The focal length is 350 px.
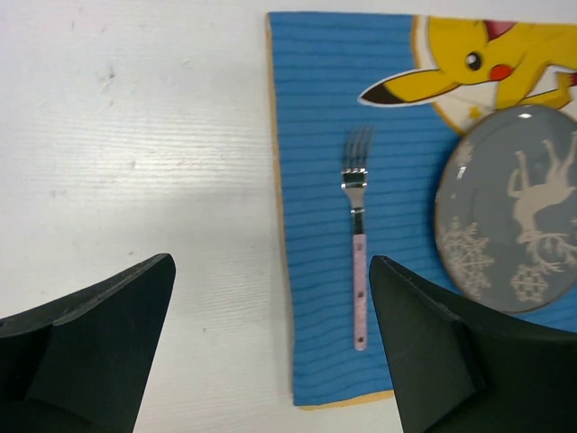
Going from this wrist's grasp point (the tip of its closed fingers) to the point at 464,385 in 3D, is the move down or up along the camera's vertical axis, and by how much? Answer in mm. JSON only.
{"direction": "down", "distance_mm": 17}

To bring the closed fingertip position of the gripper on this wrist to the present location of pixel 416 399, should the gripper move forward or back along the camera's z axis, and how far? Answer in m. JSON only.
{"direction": "back", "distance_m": 0.051}

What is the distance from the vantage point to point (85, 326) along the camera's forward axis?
0.08 meters

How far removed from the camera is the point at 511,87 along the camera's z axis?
1.168 feet

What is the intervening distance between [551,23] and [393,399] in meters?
0.42

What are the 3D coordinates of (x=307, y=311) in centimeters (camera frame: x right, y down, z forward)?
(2.1, 8.2, 32.4)

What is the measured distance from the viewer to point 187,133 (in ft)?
0.96

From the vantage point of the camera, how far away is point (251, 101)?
302mm

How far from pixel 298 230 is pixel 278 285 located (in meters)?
0.05

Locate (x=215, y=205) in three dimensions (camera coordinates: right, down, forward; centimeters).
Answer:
(-5.9, -1.5, 30.4)

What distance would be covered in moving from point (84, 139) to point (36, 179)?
0.156ft

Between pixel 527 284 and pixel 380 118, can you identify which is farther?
pixel 527 284

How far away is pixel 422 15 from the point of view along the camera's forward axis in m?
0.33

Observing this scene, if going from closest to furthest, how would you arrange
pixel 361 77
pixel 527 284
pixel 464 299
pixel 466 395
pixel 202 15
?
pixel 466 395 → pixel 464 299 → pixel 202 15 → pixel 361 77 → pixel 527 284

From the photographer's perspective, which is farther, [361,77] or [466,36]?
[466,36]

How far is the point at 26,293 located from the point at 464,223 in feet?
1.30

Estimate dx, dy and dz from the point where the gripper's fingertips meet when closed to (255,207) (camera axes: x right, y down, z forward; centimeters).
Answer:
(-2.0, -3.0, 16.3)

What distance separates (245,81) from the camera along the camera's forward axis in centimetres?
30.0

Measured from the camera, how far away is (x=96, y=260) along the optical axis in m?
0.29

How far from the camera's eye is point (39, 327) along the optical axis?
0.238 feet

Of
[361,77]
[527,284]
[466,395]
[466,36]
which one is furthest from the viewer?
[527,284]

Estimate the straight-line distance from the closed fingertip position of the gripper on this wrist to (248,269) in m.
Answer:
0.17

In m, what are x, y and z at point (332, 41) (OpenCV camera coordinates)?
(0.042, -0.160, 0.310)

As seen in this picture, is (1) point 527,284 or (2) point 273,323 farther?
(1) point 527,284

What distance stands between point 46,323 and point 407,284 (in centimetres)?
9.4

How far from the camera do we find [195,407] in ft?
1.04

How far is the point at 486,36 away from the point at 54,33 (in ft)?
1.26
